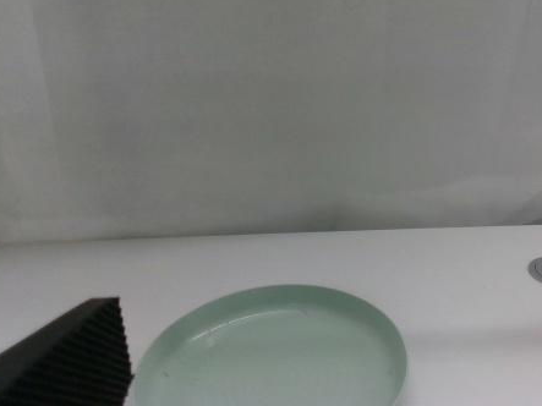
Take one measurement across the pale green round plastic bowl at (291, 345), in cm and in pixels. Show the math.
Actual size ≈ 18.4 cm
Opposite edges: (152, 345), (403, 345)
Apparent size = 403 − 152 = 251 px
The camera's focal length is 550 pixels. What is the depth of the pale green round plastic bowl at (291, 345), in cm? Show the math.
Distance = focal length × actual size / apparent size = 550 × 18.4 / 251 = 40.3 cm
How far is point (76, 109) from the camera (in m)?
0.558
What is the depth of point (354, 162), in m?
0.599
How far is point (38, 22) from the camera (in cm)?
52.3
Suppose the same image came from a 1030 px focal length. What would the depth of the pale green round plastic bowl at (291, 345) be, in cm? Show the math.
Distance = focal length × actual size / apparent size = 1030 × 18.4 / 251 = 75.5 cm
